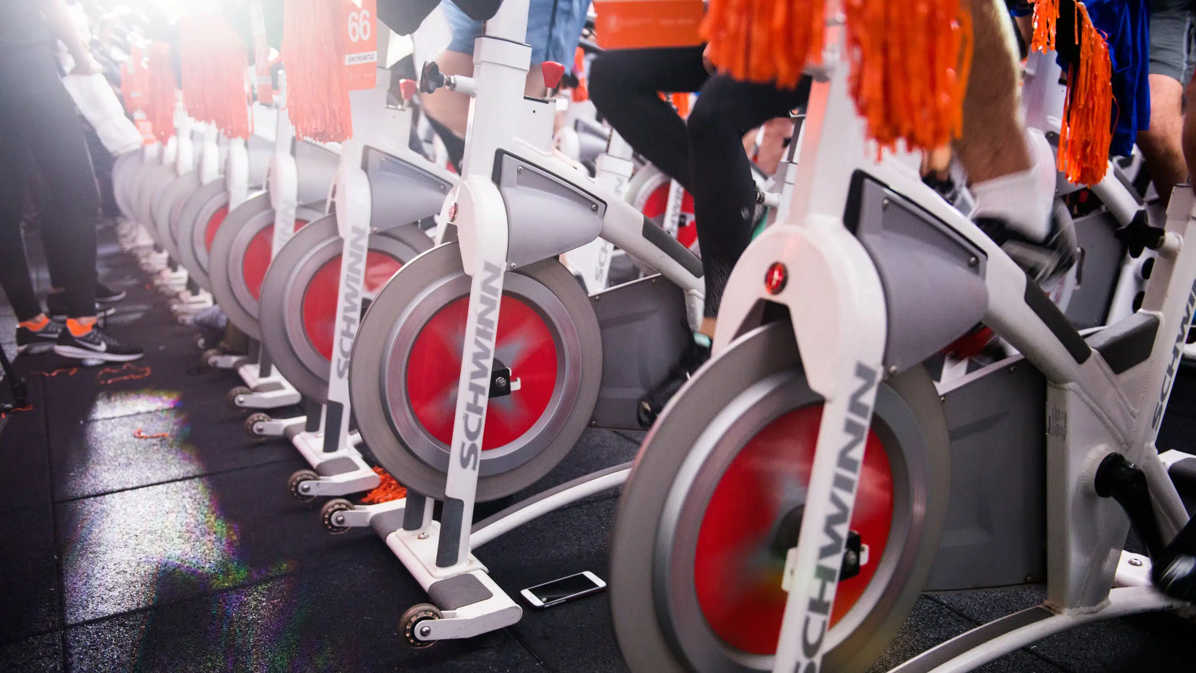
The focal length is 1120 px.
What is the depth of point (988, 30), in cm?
138.6
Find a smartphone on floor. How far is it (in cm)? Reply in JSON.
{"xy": [563, 589], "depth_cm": 189.9}
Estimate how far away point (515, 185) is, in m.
1.892
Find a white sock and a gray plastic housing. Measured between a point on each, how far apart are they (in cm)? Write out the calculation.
White sock: pixel (1021, 193), depth ≈ 150.1 cm
Gray plastic housing: pixel (995, 478), depth ≈ 160.7 cm
Offset in the image plane ≈ 39.7 cm
Depth offset = 160.7 − 150.1 = 10.6 cm
Distance = √(offset in the image plane² + depth offset²) = √(39.7² + 10.6²) = 41.1 cm
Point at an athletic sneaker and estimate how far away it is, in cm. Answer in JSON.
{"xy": [1036, 250], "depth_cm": 158.3}
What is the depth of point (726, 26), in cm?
119.0
